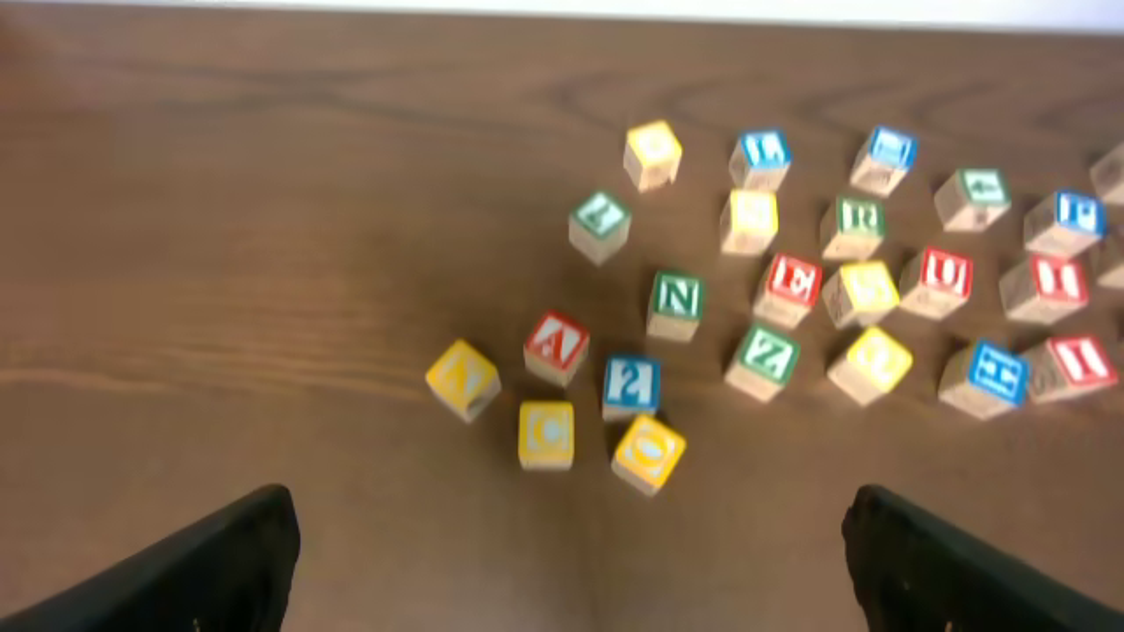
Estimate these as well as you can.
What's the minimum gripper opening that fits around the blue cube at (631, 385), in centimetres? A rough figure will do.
~3cm

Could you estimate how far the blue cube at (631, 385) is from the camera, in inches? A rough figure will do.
~13in

